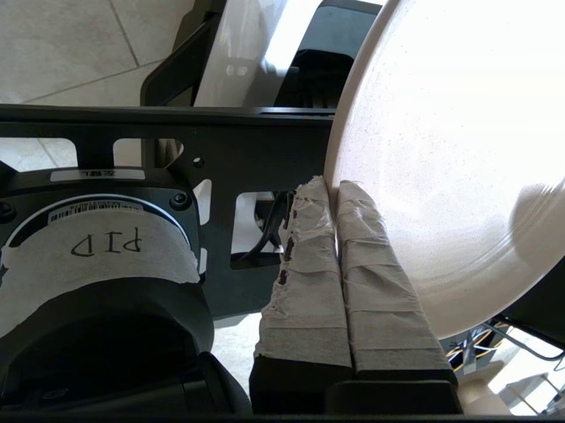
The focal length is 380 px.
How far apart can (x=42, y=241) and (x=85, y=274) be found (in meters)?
0.032

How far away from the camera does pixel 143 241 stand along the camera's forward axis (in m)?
0.158

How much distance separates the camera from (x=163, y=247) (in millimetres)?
164

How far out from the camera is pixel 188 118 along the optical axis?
0.207 metres

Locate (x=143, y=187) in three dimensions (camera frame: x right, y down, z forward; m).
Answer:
(-0.064, -0.011, 0.182)

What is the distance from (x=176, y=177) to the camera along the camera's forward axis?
0.205 m

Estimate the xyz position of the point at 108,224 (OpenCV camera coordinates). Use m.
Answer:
(-0.070, 0.005, 0.159)

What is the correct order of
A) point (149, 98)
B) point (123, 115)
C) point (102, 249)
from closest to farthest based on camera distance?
point (102, 249) → point (123, 115) → point (149, 98)

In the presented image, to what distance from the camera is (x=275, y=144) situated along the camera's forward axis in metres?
0.224

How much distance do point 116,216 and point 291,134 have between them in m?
0.109

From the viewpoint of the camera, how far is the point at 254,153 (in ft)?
0.727

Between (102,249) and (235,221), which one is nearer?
(102,249)

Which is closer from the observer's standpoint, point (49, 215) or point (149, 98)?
point (49, 215)

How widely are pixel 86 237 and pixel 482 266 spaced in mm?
249

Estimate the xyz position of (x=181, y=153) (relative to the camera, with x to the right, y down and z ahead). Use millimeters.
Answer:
(-53, -30, 204)

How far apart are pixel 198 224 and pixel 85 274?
77 millimetres

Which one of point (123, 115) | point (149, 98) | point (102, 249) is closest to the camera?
point (102, 249)

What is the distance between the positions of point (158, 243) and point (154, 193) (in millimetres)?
33

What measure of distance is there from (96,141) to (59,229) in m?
0.057

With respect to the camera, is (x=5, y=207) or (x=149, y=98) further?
(x=149, y=98)

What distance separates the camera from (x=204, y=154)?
0.685 ft

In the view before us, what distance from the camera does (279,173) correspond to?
24.0 cm

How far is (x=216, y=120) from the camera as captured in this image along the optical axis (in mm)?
212
